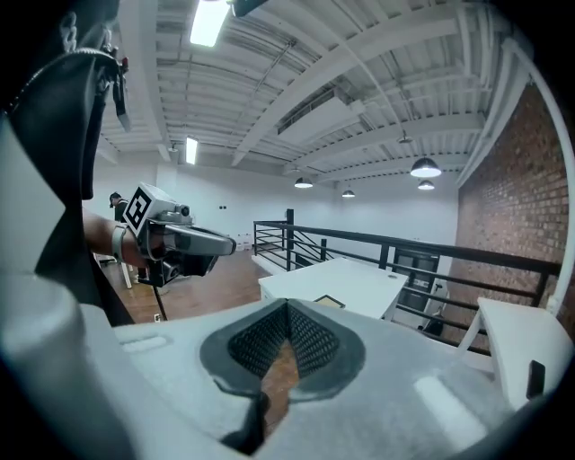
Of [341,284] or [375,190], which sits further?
[375,190]

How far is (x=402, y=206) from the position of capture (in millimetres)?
4315

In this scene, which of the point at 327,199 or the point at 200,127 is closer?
the point at 200,127

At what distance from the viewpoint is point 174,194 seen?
280.9cm

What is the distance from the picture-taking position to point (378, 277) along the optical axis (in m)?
0.767

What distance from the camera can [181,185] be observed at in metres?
3.087

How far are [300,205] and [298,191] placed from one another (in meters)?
0.541

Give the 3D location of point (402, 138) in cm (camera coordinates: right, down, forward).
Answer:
(182.5, -148.2, 153.9)

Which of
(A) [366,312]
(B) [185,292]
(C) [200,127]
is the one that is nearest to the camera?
(A) [366,312]

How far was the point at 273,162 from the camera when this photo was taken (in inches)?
174.20

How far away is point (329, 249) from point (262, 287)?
103.6cm

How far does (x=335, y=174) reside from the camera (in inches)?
197.86

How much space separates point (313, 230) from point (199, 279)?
2.219 m

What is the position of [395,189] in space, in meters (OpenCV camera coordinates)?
(4.229, -1.666, 4.453)

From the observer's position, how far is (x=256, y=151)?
345.8 centimetres

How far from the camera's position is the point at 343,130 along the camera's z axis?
241.8 cm

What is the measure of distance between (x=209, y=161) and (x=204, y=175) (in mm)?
453

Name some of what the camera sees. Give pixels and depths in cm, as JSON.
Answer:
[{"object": "table", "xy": [368, 280], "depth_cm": 73.5}]
